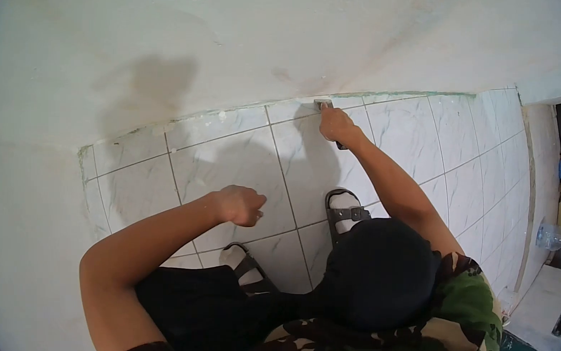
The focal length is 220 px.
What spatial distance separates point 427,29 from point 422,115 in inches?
17.90

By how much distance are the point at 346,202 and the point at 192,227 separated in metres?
0.413

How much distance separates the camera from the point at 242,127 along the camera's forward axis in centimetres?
57.8

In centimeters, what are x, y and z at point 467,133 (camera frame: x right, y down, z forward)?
(79.6, -16.6, 66.8)

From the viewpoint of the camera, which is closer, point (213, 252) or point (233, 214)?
point (233, 214)

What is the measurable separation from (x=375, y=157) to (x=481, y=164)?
0.783m

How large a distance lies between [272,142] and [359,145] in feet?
0.836

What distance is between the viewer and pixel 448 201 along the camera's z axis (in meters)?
0.659

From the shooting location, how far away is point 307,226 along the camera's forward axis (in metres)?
0.606

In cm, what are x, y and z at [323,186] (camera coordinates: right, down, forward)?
(12.0, 3.0, 60.5)

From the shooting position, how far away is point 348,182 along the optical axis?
613 millimetres

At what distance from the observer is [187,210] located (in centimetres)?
30.5

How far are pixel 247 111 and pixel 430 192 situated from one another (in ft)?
2.189

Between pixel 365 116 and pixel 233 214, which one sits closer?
pixel 233 214

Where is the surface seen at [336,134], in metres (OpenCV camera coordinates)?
(0.114, -0.082, 0.435)

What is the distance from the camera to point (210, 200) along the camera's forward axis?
33.2 centimetres

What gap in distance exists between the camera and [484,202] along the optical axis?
2.275 feet

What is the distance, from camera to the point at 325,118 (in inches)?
19.10

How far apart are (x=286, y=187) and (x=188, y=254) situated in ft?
1.157

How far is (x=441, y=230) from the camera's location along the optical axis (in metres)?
0.258
